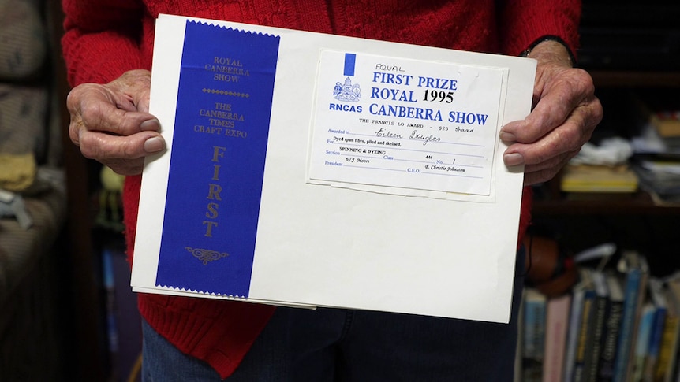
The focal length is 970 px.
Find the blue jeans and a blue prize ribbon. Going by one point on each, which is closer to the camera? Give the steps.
Blue jeans: pixel (356, 348), depth ≈ 87.0 cm
Blue prize ribbon: pixel (218, 161), depth ≈ 76.0 cm
Depths: 76.0 < 87.0
Closer: blue prize ribbon
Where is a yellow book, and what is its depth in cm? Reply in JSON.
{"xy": [599, 179], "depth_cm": 153.0}
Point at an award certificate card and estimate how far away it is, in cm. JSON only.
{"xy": [330, 172], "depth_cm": 75.9}
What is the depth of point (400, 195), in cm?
76.8
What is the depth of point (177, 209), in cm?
76.3
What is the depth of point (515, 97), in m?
0.762
